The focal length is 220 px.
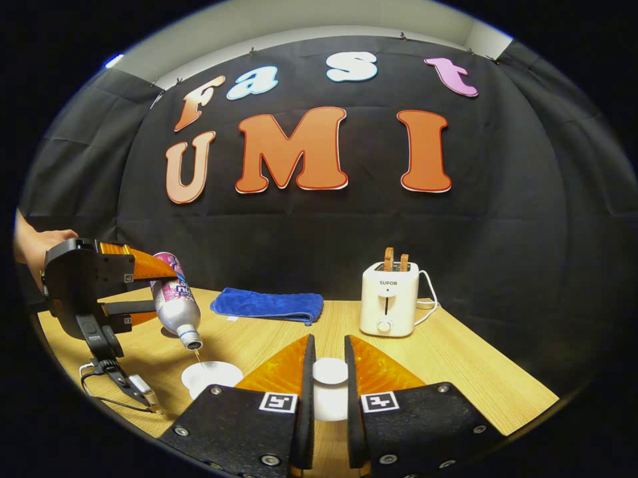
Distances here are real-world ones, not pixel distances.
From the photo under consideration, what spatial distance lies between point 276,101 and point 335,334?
821mm

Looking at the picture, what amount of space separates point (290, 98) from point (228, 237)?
1.910 feet

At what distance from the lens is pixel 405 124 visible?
499 millimetres

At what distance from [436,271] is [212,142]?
0.92 m

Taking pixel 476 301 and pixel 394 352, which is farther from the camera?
pixel 476 301

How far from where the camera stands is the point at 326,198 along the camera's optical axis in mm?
597

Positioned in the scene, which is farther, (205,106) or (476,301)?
(205,106)

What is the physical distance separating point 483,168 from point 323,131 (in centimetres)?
50.5

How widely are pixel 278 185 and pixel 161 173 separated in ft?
1.95

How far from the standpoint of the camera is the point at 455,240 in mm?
530

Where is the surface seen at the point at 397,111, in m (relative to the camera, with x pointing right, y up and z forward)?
(0.232, 0.443, 0.501)

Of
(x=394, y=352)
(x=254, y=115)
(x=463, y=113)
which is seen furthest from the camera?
(x=254, y=115)

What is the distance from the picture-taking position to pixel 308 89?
547mm

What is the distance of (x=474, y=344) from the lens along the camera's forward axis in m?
0.29

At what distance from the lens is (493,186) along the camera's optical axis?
458mm

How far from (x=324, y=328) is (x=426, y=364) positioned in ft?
0.88

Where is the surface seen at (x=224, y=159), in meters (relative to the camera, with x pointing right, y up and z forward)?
(-0.327, 0.314, 0.628)

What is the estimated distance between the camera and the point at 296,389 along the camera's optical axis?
0.08 metres

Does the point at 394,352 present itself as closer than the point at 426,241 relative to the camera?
Yes

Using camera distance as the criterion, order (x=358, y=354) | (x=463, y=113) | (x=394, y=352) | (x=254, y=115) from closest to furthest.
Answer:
(x=358, y=354)
(x=394, y=352)
(x=463, y=113)
(x=254, y=115)

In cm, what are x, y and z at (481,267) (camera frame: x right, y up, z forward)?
(50.1, -9.8, 50.6)

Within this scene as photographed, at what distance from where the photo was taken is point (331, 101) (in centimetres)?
53.8

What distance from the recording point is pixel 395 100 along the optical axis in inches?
19.52
